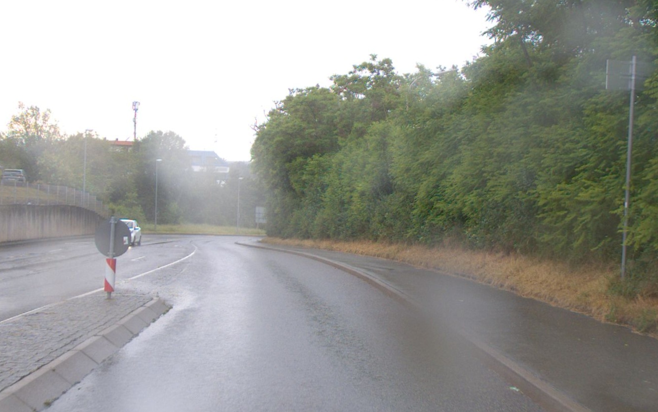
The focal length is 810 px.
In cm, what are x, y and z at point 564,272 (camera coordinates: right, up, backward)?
(437, -118, -1501)

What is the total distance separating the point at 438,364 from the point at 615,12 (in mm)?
10258

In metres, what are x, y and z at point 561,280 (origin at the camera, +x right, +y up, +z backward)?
(4.18, -1.28, -14.54)

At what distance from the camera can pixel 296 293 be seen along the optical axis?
642 inches

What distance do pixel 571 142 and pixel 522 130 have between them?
2.85m

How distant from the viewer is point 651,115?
1196 centimetres

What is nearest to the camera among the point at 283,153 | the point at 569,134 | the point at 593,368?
the point at 593,368

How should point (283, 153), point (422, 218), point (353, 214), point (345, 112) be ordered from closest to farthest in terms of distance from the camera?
point (422, 218), point (353, 214), point (345, 112), point (283, 153)

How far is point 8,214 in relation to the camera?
142 feet

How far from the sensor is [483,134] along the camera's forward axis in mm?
21374

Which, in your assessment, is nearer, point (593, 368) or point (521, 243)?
point (593, 368)

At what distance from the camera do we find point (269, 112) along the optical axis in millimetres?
71513

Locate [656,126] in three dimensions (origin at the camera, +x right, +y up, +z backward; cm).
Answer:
(465, 107, -1148)

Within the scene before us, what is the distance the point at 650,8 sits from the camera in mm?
13371

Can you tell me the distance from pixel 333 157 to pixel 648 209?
4364 cm

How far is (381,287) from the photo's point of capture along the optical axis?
1741 cm

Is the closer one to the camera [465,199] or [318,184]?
[465,199]

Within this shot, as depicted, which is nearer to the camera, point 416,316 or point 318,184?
point 416,316

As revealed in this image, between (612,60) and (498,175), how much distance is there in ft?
19.6

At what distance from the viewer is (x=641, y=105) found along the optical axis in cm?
1270

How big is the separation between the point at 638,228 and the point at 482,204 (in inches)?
380

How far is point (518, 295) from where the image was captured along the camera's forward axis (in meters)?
14.7

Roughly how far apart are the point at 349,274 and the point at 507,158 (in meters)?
5.06
